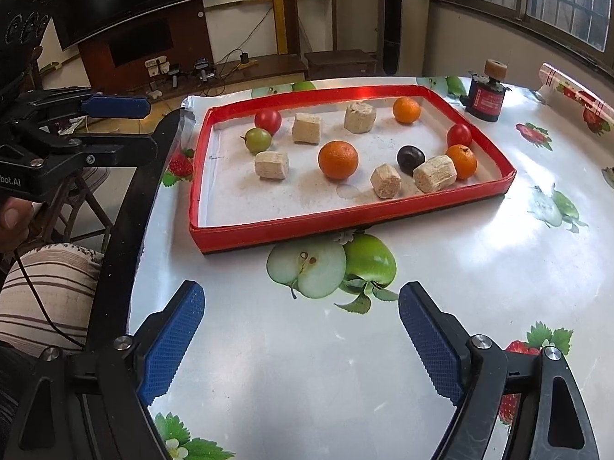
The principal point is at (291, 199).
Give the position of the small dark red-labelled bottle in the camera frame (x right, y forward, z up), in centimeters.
(26.9, 32.5, 15.7)

